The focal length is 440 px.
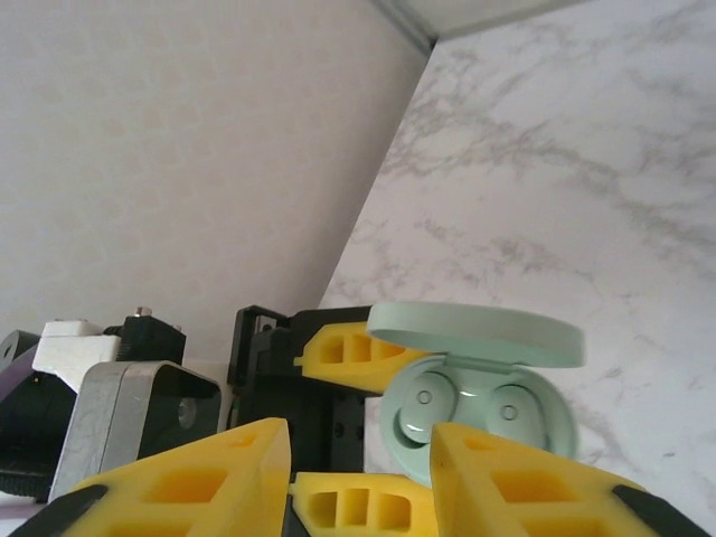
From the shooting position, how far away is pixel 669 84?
43.7cm

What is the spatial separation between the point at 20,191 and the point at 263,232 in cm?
32.4

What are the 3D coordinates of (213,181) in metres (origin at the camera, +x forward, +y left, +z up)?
(0.664, 0.219, 0.136)

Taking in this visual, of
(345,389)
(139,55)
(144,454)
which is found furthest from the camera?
(139,55)

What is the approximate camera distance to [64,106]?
21.13 inches

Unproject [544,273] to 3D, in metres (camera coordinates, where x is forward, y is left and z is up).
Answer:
(0.465, -0.197, -0.002)

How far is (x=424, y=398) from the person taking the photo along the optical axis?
0.455 feet

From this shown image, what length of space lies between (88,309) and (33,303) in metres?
0.06

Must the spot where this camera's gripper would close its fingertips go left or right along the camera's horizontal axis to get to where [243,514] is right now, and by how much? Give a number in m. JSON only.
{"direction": "left", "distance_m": 0.017}

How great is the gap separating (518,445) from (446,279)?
493 mm

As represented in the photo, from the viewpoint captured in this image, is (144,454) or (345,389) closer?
(144,454)

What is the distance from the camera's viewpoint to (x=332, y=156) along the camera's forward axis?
30.65 inches

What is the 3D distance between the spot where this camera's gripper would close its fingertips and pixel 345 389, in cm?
10.8

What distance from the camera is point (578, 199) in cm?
46.5

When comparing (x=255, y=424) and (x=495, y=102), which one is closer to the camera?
(x=255, y=424)

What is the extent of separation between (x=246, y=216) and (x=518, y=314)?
25.53 inches

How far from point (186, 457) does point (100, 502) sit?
0.01 meters

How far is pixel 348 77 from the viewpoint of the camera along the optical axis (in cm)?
76.3

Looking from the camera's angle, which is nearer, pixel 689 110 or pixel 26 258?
pixel 689 110

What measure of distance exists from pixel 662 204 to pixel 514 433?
384 millimetres

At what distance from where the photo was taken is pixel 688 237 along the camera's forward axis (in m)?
0.38

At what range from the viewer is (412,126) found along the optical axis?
28.93 inches

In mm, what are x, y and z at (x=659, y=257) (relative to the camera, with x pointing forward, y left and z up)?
(389, -268, 13)

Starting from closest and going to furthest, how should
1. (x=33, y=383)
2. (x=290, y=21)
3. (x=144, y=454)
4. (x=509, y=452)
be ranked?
(x=509, y=452) → (x=144, y=454) → (x=33, y=383) → (x=290, y=21)

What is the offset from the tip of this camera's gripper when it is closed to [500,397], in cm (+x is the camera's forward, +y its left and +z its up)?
(3.3, -4.0, -0.1)

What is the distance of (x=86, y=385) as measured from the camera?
0.12m

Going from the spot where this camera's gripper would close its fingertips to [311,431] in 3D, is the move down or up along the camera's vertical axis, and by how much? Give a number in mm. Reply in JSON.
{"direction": "down", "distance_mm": 31}
